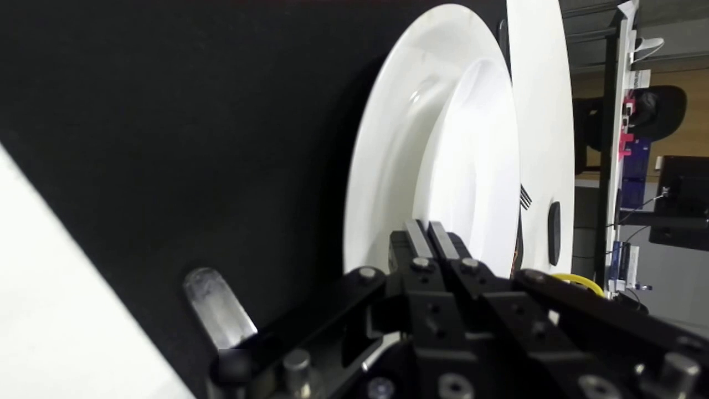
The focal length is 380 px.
| black mat position in the image | (222,139) |
